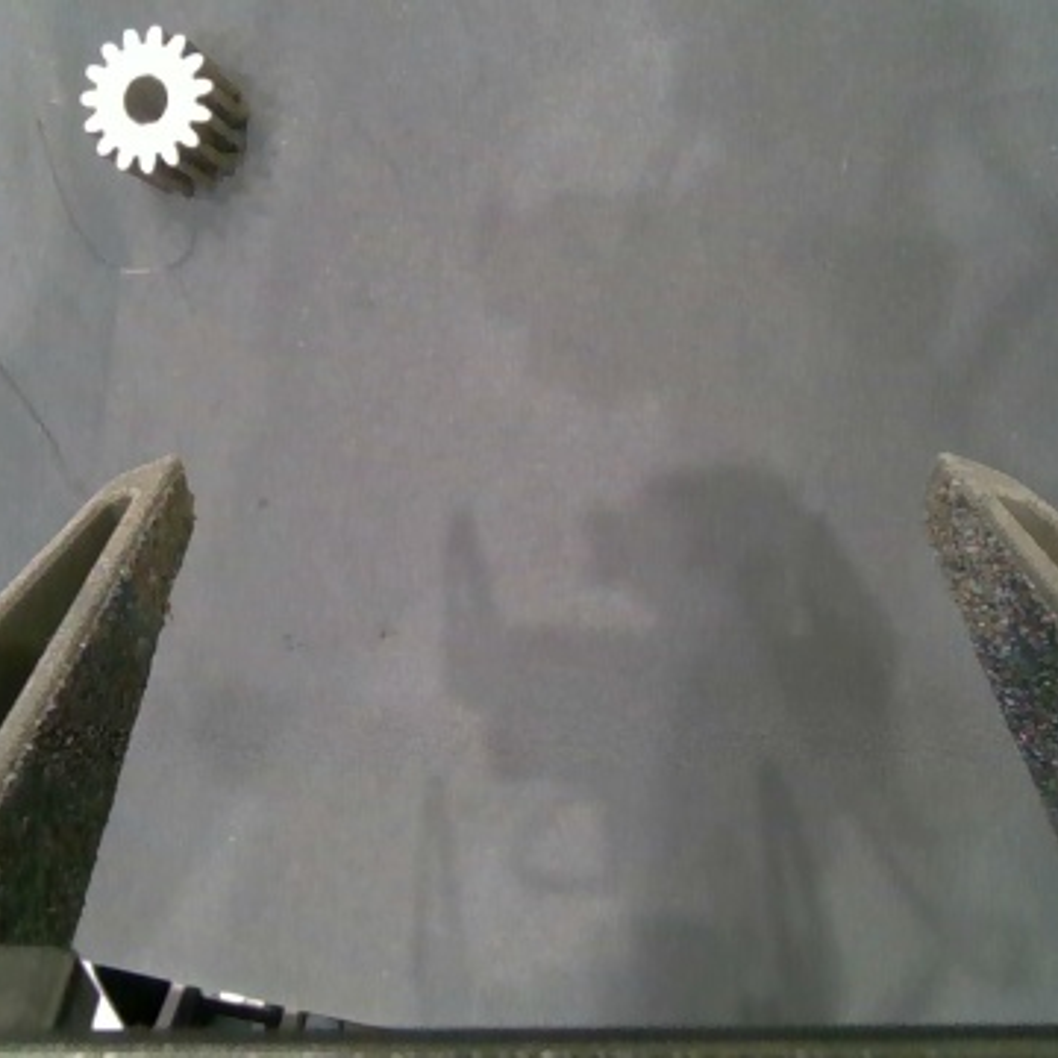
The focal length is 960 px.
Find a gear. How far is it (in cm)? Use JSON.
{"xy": [166, 101], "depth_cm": 28.7}
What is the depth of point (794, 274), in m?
0.270
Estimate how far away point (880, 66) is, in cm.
26.2
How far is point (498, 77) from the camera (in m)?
0.283
